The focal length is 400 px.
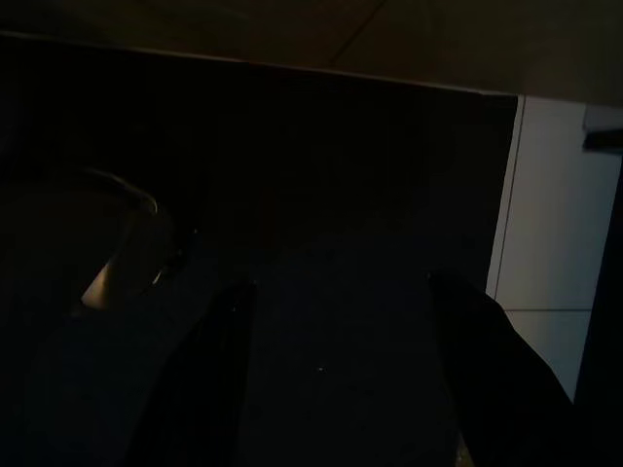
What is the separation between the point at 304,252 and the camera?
63.0 centimetres

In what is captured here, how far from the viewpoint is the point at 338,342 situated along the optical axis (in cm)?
64.7

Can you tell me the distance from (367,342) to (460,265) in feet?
0.682

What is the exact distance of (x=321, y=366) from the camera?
0.641 m

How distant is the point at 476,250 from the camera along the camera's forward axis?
691 millimetres

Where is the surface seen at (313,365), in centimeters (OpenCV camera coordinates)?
(0.2, 22.7, 64.0)

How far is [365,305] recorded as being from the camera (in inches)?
25.69

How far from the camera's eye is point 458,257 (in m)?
0.682

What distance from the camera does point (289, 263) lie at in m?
0.629

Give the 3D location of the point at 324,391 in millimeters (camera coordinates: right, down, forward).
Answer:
(20, 273, 644)

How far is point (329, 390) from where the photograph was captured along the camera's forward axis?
646 mm

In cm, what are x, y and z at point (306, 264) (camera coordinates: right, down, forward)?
(-1.0, 6.1, 63.2)

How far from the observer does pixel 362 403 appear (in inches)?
26.03
